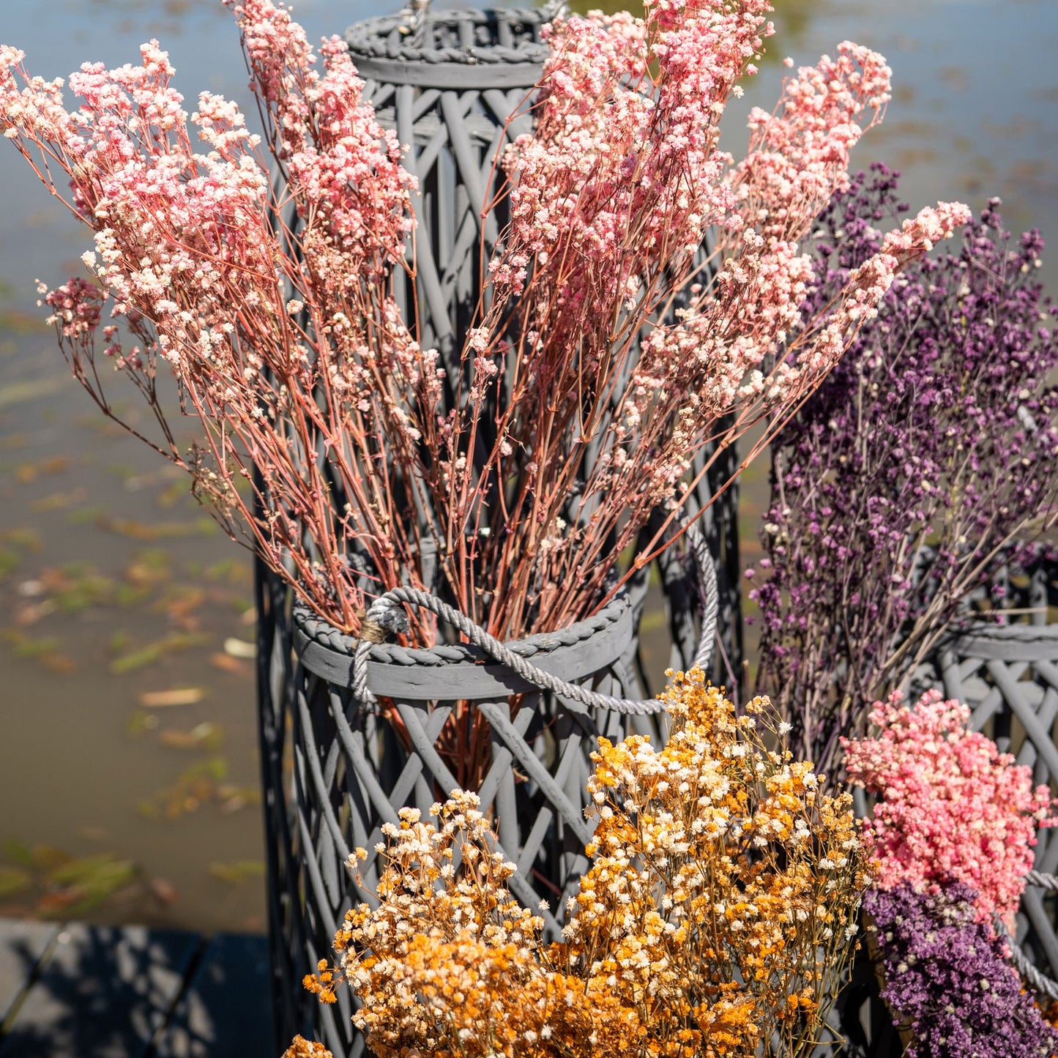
- the pink flower bud cluster seen at [810, 140] physical width: 64 millimetres
- the basket rim seen at [463, 657] longest dimension: 184 millimetres
- camera-to-gray rope cord seen at [518, 661] distance: 990 millimetres
- the pink flower bud cluster seen at [810, 140] real-world length: 124 millimetres
